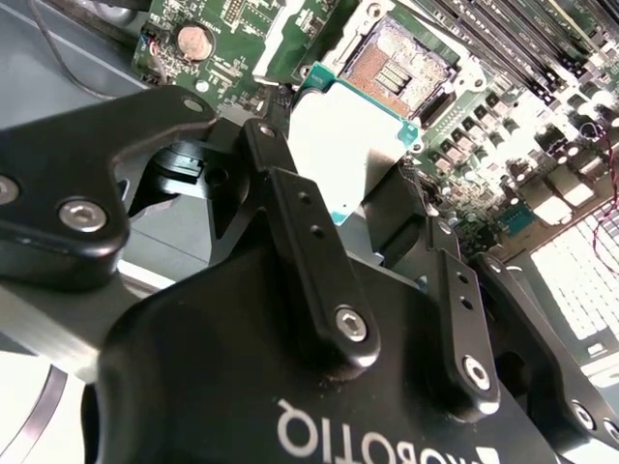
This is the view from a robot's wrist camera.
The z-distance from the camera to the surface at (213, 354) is 6.3 cm.
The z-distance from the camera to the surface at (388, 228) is 15.2 cm.
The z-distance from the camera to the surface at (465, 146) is 26.4 cm.
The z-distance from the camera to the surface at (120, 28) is 24.3 cm.
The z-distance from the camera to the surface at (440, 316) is 9.0 cm.
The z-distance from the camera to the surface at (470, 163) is 28.0 cm.
